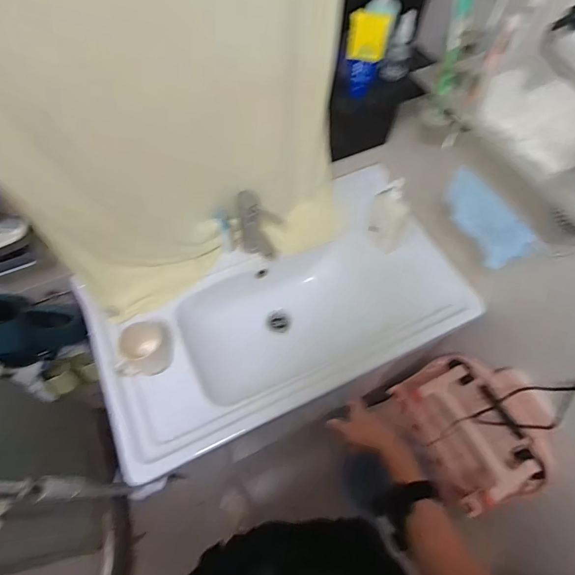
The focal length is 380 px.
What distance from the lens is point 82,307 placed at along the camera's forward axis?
866 millimetres

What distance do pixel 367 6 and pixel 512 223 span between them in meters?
0.42

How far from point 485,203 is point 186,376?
68.5 cm

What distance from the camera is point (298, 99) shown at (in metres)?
0.66

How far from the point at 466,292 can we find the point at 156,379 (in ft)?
2.31

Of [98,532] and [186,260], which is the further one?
[98,532]

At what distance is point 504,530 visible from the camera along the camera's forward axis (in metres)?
1.13

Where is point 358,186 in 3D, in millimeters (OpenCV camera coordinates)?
(181, -261, 976)

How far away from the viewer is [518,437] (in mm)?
891

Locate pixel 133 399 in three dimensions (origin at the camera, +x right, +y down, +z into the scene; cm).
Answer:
(-32.1, 23.3, 79.1)

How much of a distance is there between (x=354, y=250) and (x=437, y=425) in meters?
0.64

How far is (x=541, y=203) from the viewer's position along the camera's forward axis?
0.52m

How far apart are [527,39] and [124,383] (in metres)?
0.90

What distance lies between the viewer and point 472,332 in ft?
3.09

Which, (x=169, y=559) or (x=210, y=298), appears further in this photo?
(x=169, y=559)

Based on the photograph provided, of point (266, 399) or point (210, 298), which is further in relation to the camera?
point (210, 298)

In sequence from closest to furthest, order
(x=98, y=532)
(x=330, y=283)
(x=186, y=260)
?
(x=186, y=260) < (x=330, y=283) < (x=98, y=532)

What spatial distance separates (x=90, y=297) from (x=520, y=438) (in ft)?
3.41

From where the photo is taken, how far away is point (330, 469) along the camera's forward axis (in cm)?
141.7

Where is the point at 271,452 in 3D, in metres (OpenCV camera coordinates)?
(-0.060, 0.620, 1.428)

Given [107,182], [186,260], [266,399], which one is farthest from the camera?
[186,260]

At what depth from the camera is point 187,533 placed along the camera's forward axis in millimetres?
1340

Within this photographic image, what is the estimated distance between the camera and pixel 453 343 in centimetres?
100.3
